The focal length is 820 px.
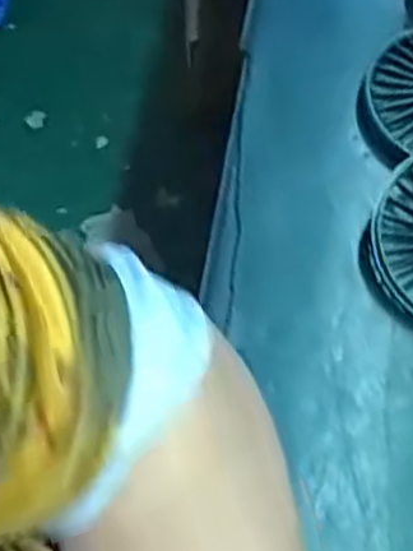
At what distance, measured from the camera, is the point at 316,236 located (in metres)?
0.368

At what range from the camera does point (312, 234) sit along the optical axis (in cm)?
36.9

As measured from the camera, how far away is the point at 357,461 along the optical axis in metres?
0.326

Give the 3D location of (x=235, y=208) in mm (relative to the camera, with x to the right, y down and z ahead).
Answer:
(14, -31, 374)

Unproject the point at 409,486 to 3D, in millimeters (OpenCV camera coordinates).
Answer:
(80, 83, 323)

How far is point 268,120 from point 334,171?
4.3cm

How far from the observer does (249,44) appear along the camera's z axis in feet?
1.356

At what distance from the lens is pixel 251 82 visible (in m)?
0.404

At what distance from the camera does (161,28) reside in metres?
1.252

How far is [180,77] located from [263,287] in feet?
3.024

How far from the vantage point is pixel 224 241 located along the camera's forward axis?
0.367m

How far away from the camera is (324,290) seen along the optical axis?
35.8 cm

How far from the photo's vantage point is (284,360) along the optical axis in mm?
343

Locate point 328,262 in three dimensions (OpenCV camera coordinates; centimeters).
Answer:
(5.5, -0.6, 36.3)
